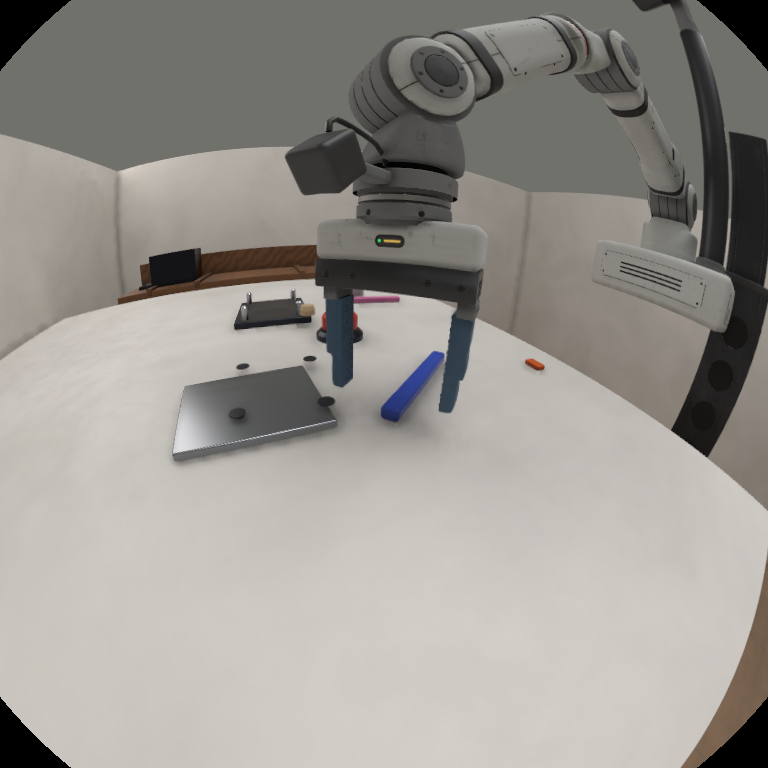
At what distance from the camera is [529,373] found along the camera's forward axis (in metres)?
0.372

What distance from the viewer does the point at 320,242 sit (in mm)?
183

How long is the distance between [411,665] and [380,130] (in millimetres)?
298

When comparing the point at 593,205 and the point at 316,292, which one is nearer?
the point at 316,292

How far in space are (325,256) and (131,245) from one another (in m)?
1.801

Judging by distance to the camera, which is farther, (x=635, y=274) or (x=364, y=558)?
(x=635, y=274)

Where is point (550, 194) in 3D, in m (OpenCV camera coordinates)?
(1.235, -1.405, 1.662)

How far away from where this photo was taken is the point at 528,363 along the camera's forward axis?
393 millimetres

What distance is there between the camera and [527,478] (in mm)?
199

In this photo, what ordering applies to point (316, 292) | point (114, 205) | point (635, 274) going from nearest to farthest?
point (635, 274)
point (316, 292)
point (114, 205)

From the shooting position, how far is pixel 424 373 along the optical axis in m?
0.318

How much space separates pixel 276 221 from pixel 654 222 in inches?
65.35

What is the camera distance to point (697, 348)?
0.943m

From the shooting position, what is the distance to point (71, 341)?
0.426 m

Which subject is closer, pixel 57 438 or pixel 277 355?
pixel 57 438

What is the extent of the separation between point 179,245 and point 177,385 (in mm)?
1520

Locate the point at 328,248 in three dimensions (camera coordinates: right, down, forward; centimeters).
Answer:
(-3.7, -9.0, 18.3)

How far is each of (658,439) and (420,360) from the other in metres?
0.321

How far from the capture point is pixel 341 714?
2.58 inches

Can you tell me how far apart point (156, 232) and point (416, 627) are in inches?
74.94

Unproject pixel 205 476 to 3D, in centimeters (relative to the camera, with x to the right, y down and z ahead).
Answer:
(-12.7, 6.6, 18.0)

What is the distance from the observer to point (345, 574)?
0.131 metres

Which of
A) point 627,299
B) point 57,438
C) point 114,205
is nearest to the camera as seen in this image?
point 57,438
